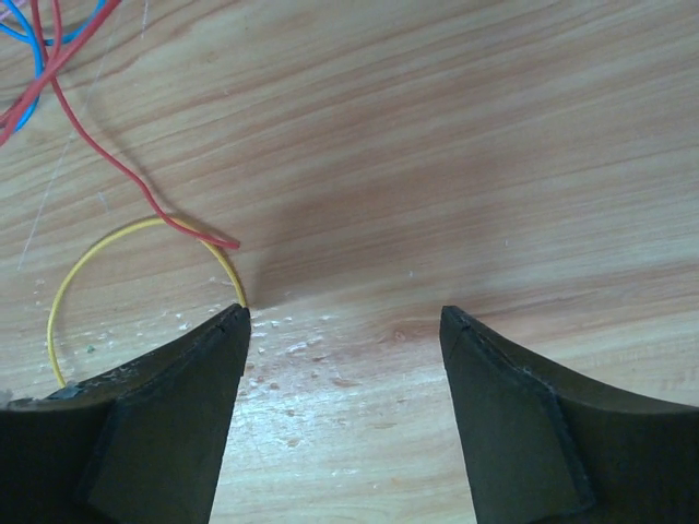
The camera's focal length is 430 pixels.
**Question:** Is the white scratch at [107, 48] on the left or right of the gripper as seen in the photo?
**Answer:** left

